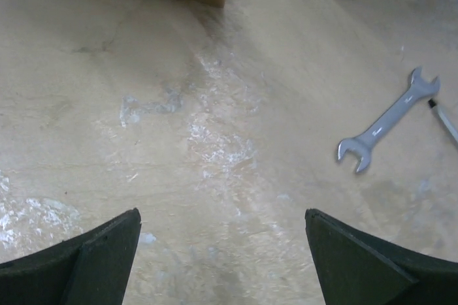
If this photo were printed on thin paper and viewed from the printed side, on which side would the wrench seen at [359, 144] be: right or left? right
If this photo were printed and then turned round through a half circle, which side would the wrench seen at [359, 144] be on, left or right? left
